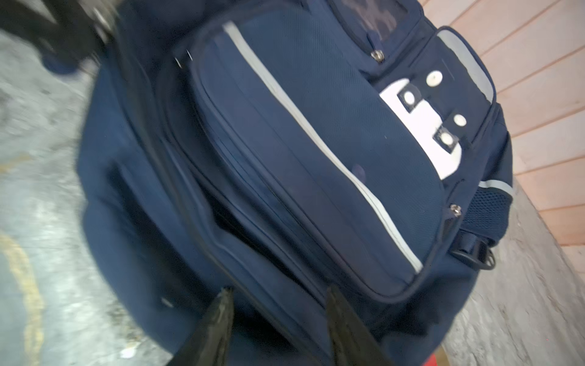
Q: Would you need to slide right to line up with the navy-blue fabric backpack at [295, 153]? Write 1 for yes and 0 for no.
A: 1
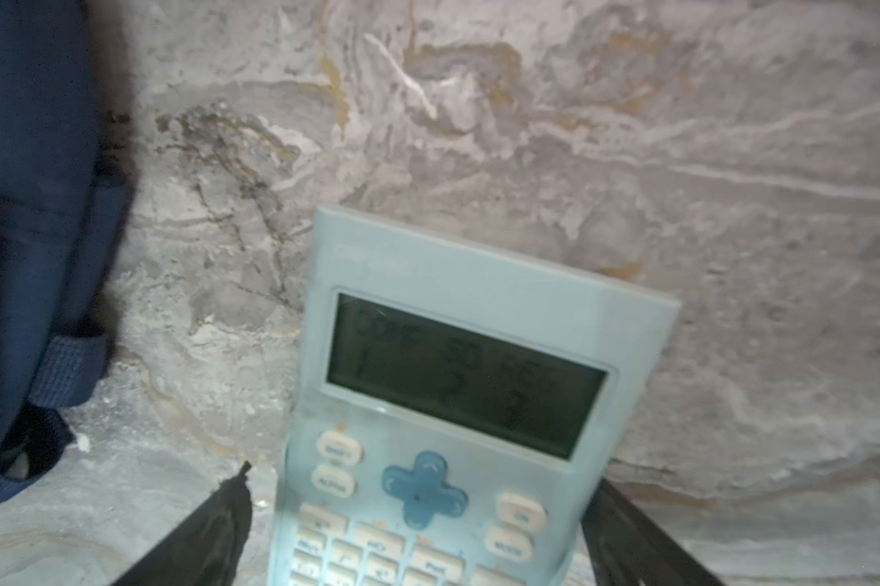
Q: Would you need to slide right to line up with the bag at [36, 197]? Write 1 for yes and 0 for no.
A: 0
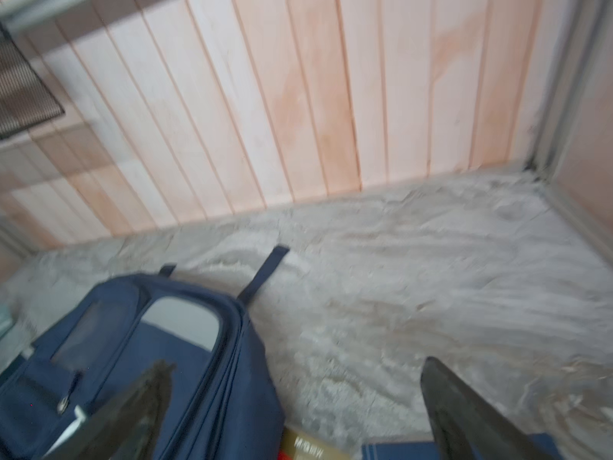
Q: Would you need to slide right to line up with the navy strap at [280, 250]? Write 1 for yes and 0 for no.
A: 0
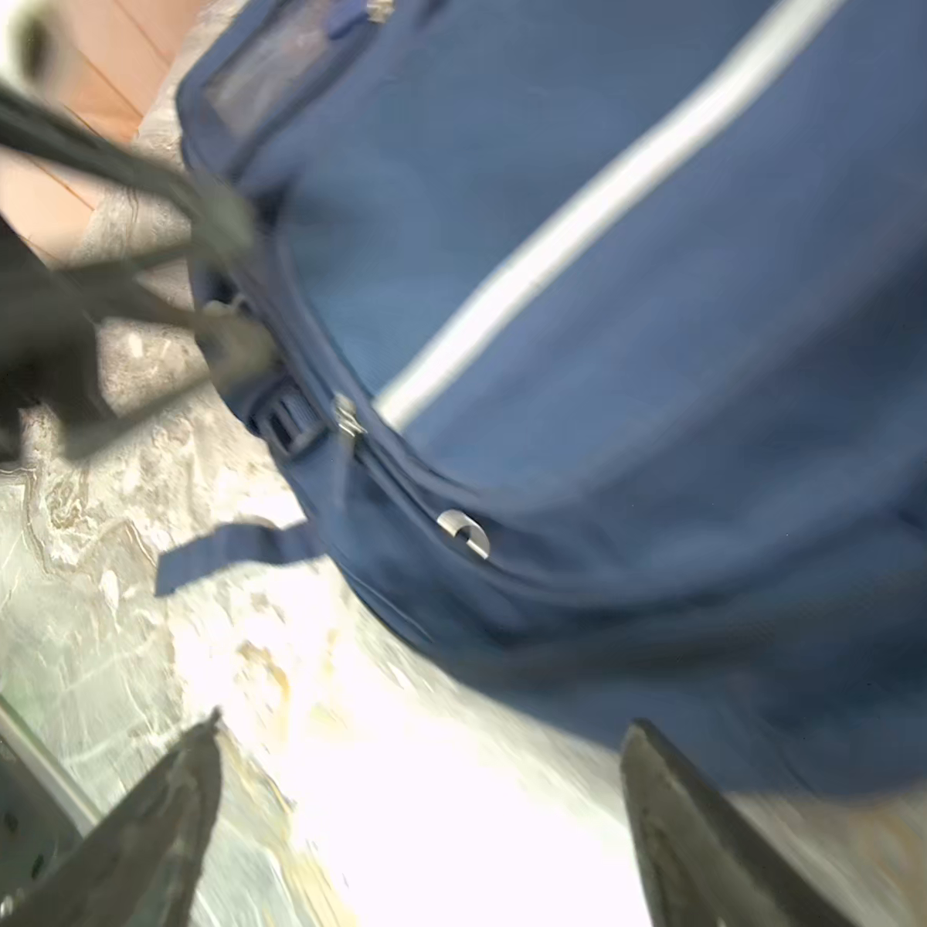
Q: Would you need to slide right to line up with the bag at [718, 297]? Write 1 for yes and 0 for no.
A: 1
